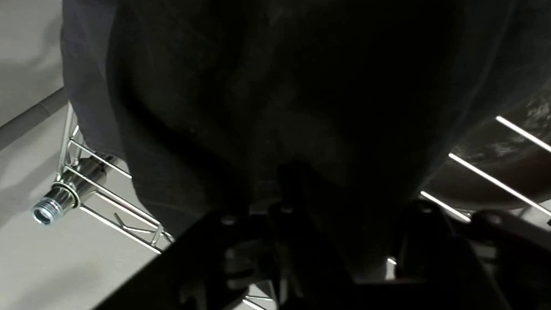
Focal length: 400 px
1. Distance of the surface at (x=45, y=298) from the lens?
approximately 578mm
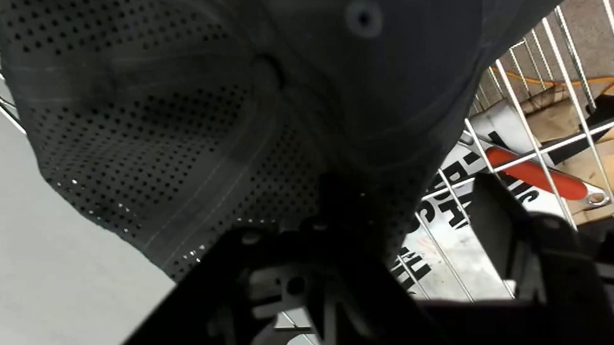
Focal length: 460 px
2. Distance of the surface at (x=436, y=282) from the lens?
approximately 674mm
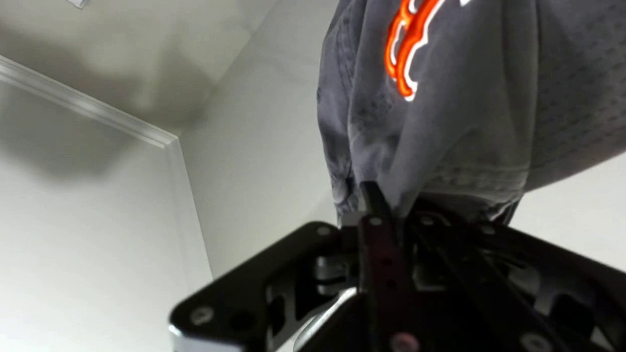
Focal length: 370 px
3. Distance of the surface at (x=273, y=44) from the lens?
approximately 1420mm
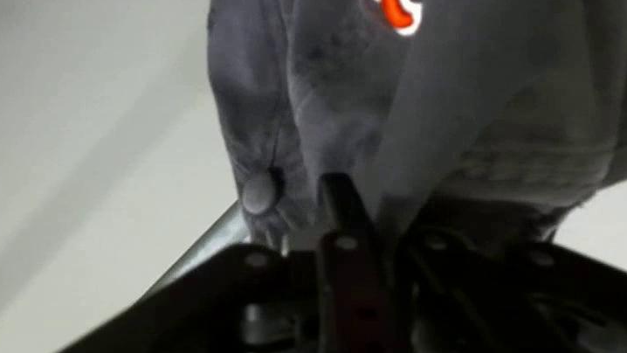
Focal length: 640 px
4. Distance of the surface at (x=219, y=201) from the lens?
approximately 728mm
